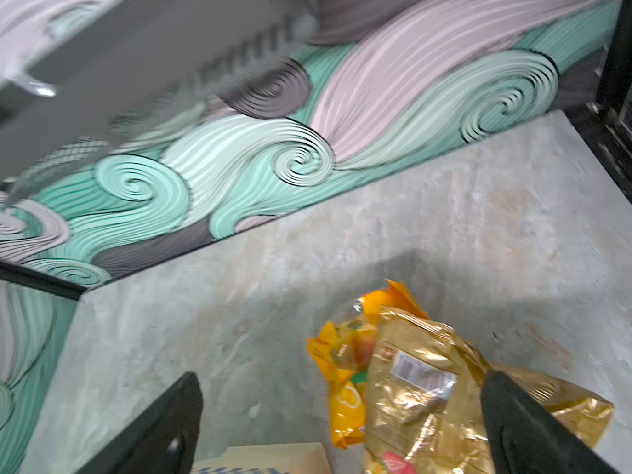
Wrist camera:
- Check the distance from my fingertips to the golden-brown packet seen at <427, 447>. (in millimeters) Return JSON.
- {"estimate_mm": 254}
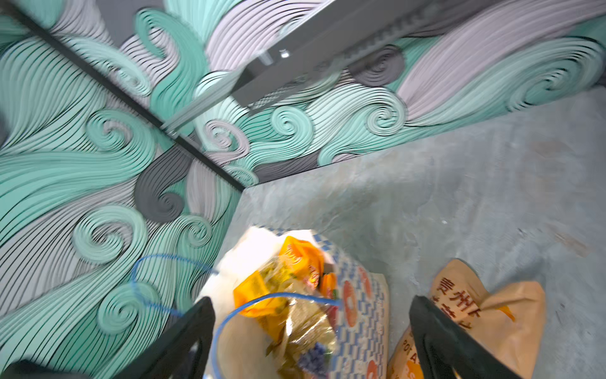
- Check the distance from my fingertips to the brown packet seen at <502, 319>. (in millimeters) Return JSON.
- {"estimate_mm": 351}
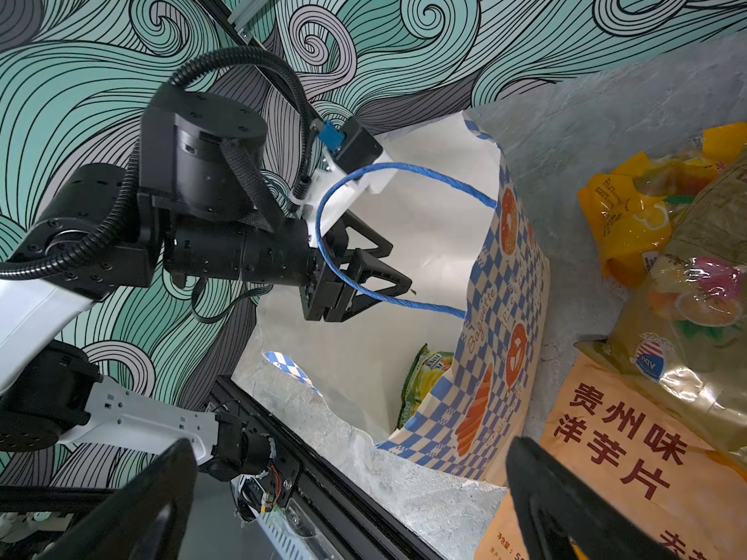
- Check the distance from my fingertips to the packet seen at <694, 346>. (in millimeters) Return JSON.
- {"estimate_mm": 332}
